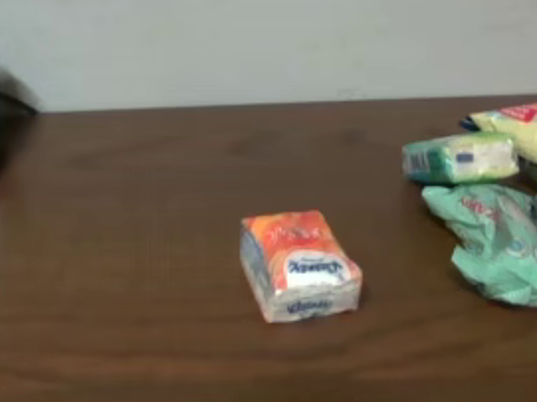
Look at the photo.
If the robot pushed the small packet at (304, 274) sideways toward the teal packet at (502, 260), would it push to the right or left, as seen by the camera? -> right
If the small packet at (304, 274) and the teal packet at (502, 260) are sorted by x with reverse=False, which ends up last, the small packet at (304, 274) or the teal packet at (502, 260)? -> the teal packet
